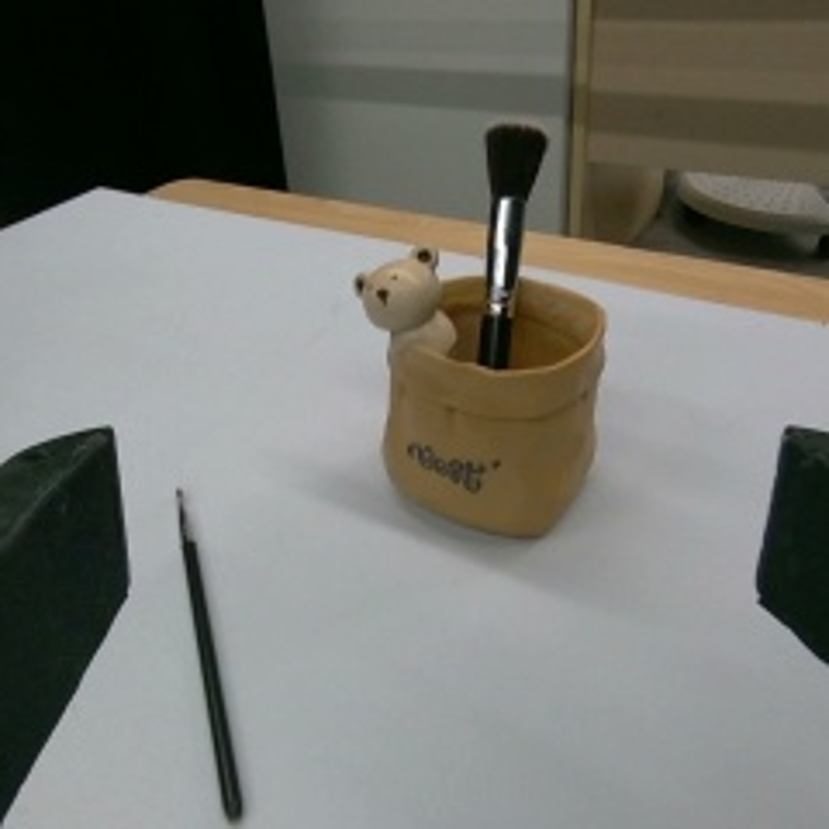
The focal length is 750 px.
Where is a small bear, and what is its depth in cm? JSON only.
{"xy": [398, 291], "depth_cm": 25.2}
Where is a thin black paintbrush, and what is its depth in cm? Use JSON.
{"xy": [516, 139], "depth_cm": 27.9}
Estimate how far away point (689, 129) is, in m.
1.368
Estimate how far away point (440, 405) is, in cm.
26.2
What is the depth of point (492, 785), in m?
0.210
